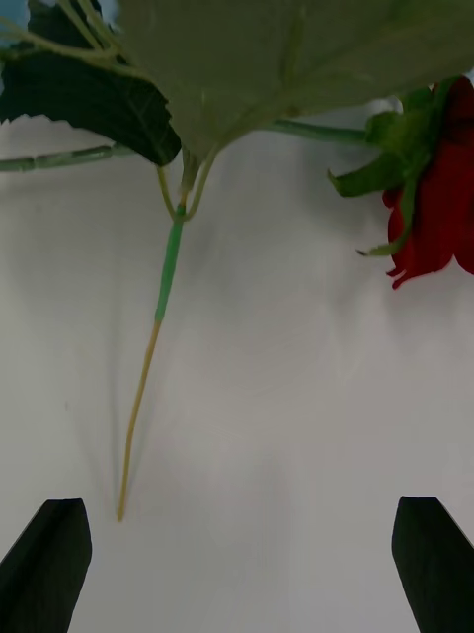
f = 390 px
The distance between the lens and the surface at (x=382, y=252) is 14.5cm.
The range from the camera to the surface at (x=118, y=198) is 17.8cm.
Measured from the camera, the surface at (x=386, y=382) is 18.2cm away.
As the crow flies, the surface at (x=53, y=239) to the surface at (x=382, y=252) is 14.8cm.
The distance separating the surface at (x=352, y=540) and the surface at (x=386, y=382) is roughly 8.9cm.
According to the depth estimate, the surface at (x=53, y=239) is 18.6cm from the camera.
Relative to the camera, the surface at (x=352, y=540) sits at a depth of 20.2cm.
